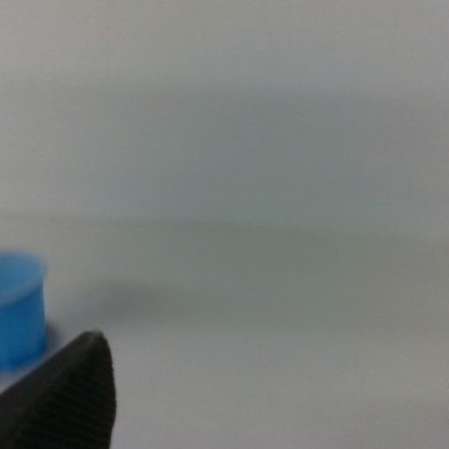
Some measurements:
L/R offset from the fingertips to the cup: Left: 19 centimetres
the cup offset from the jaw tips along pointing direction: 25 centimetres
